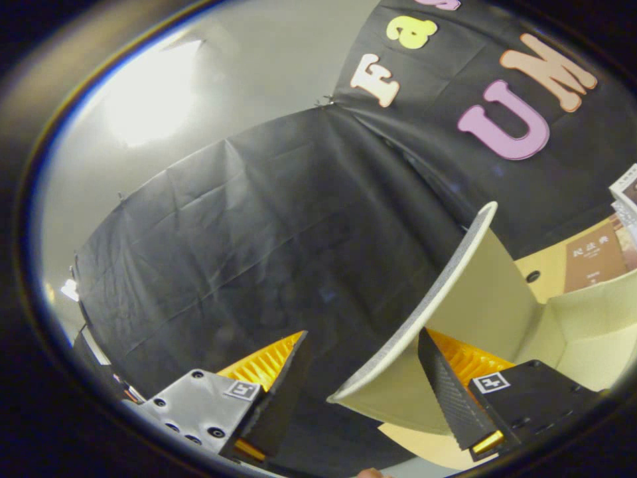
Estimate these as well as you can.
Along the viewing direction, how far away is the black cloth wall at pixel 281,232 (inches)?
Depth: 29.0 inches.
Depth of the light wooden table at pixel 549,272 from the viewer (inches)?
Approximately 13.7 inches.
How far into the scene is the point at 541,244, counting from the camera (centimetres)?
Close to 55.0 centimetres.
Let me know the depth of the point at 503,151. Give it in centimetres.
55.8 centimetres or so.
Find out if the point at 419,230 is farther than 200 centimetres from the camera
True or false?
False
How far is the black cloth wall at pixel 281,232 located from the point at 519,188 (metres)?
That's roughly 0.946 metres.
